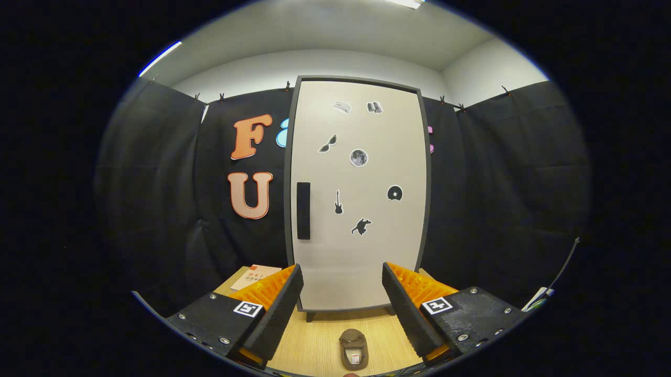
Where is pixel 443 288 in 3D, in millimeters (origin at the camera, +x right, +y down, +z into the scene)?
(66, 69, 79)

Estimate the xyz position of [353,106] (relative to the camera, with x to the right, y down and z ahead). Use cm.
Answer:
(3.4, -26.8, 39.1)

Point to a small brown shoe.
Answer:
[353, 347]

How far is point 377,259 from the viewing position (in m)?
0.422

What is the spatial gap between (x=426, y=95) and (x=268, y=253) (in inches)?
70.05

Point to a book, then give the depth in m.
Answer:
[253, 276], 0.646 m

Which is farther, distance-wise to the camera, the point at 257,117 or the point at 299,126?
the point at 257,117

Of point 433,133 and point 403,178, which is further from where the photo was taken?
point 433,133

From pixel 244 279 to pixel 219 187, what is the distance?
0.670 metres

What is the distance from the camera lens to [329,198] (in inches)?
15.56

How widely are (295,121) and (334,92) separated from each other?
0.144 metres

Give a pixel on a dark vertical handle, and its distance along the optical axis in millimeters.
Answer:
(303, 210), 369 millimeters

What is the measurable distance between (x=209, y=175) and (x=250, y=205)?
15.84 inches

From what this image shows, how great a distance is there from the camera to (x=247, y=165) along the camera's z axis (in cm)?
90.2

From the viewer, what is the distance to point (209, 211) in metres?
0.896

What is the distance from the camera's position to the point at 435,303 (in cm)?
6.1

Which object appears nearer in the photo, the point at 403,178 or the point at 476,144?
the point at 403,178

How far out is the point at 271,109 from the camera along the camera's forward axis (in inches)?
35.68

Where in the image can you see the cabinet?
(359,252)

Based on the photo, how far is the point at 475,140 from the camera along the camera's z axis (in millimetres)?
882

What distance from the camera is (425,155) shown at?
0.424 meters

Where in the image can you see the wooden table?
[314, 341]
